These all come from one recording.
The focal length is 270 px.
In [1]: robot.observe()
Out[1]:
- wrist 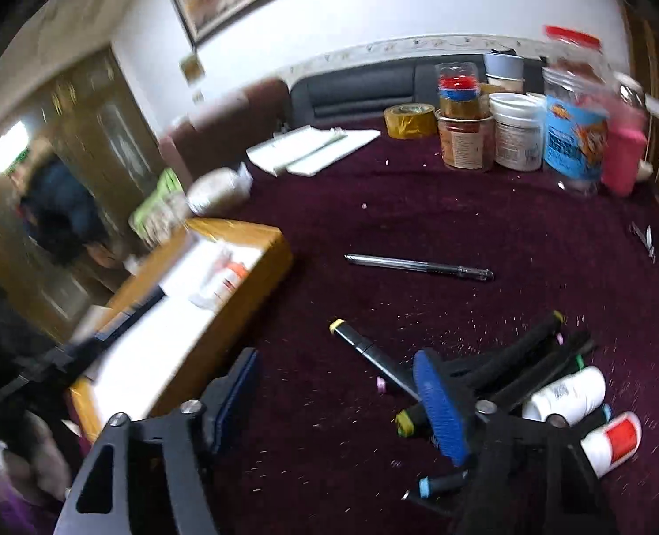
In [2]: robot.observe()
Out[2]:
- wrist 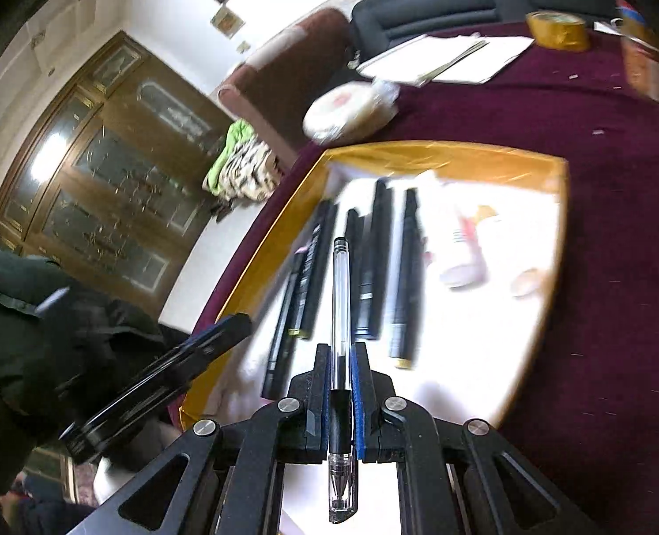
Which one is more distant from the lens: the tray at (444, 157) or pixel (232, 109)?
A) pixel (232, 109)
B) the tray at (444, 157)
A
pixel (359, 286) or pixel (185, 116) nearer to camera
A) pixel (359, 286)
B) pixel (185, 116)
A
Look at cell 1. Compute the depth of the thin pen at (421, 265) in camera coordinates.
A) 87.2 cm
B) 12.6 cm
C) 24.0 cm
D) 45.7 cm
C
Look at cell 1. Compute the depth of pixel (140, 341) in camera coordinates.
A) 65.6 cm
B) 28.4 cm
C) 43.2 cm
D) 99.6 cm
B
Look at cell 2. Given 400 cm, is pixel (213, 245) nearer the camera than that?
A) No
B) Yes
B
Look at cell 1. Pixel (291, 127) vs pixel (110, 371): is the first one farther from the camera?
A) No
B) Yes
B
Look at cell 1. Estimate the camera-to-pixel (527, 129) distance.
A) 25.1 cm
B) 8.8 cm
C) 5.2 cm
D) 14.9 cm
A
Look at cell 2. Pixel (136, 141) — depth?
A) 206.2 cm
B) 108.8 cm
A
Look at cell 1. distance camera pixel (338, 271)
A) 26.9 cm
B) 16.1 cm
A
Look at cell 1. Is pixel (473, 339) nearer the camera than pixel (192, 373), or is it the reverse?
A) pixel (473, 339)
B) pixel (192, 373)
A
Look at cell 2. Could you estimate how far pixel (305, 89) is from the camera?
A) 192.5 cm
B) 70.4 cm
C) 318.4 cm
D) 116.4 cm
D
